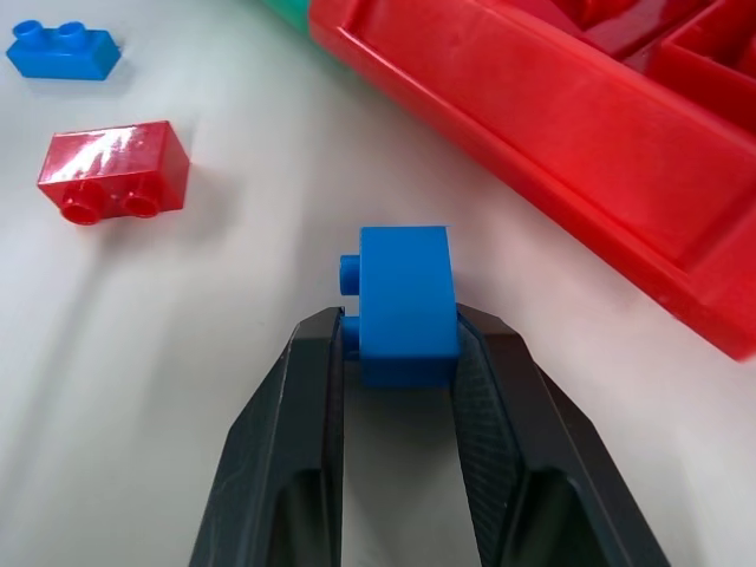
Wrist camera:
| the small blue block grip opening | 17 millimetres. |
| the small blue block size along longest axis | 31 millimetres. |
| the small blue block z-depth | 86 millimetres. |
